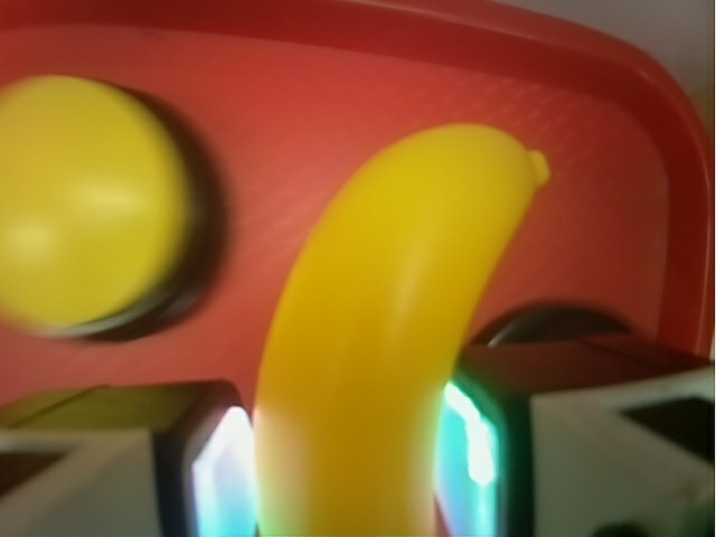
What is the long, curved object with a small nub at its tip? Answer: It looks like a yellow banana, probably a toy one.
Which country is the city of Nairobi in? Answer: Nairobi is in Kenya.
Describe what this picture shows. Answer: A gripper's two jaws are on either side of a yellow banana in a red tray, with a round yellow object to the left and a dark round one partly hidden on the right.
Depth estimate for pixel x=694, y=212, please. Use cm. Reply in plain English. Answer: The camera sees pixel x=694, y=212 at a depth of 13.7 cm.
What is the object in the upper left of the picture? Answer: It is a round, shiny yellow object with a dark base, possibly a push button.
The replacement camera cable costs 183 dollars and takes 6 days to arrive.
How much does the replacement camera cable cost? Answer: The replacement camera cable costs 183 dollars.
